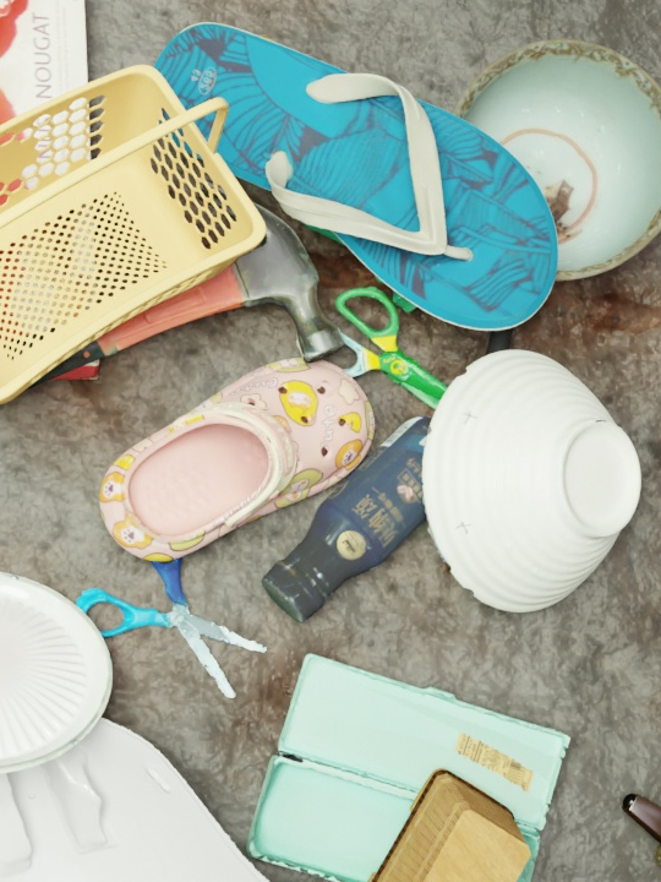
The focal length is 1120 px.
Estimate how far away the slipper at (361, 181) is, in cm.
70.7
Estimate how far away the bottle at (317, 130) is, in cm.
77.2
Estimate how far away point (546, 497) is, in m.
0.693
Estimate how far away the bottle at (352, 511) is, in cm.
74.0
